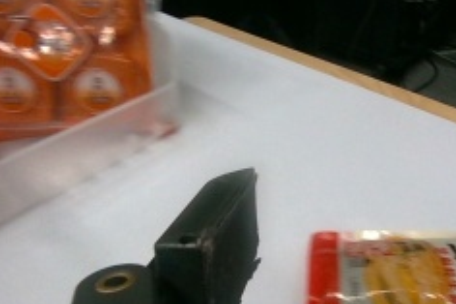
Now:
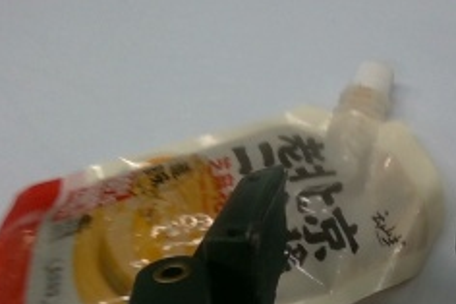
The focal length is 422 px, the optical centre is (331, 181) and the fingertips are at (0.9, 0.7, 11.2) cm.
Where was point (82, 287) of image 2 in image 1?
[372, 296]
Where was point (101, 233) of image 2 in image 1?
[379, 270]
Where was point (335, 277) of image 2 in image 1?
out of view
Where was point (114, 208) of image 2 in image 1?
[383, 258]
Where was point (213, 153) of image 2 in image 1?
[435, 243]
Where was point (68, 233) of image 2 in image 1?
[358, 265]
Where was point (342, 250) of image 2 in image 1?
out of view
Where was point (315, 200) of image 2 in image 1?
out of view
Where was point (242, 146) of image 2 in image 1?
[453, 244]
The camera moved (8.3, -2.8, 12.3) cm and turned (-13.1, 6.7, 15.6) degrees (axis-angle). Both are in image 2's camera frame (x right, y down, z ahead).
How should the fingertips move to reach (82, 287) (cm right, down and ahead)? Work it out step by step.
Same point in image 1: (372, 296)
Lens distortion: small
Without the rotation = (372, 296) rotated by (13.1, -6.7, -15.6) degrees = (338, 189)
Parallax in x = 338 - 82 = 256 px
Pixels from centre = 338 - 331 = 7 px
Depth = (focal length * move right - pixels from centre * move ahead) / parallax = (422 * 8.3 - 7 * 12.3) / 256 = (3502.6 - 86.1) / 256 = 3416.5 / 256 = 13.3 cm
Right of the camera = (x - centre x) * depth / focal length = (82 - 331) * 13.3 / 422 = -7.8 cm
Down from the camera = (y - centre y) * depth / focal length = (287 - 181) * 13.3 / 422 = 3.3 cm
Offset = (right, down, depth) - fingertips = (-7.8, 3.3, 13.3) - (0.9, 0.7, 11.2) = (-8.7, 2.6, 2.1) cm
Between the fingers? no
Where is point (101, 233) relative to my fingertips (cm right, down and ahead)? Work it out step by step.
Same point in image 1: (379, 270)
Lens distortion: small
Without the rotation = (379, 270) rotated by (13.1, -6.7, -15.6) degrees = (338, 164)
Parallax in x = 338 - 101 = 237 px
Pixels from centre = 338 - 331 = 7 px
Depth = (focal length * move right - pixels from centre * move ahead) / parallax = (422 * 8.3 - 7 * 12.3) / 237 = (3502.6 - 86.1) / 237 = 3416.5 / 237 = 14.4 cm
Right of the camera = (x - centre x) * depth / focal length = (101 - 331) * 14.4 / 422 = -7.8 cm
Down from the camera = (y - centre y) * depth / focal length = (233 - 181) * 14.4 / 422 = 1.8 cm
Offset = (right, down, depth) - fingertips = (-7.8, 1.8, 14.4) - (0.9, 0.7, 11.2) = (-8.7, 1.1, 3.2) cm
Between the fingers? no
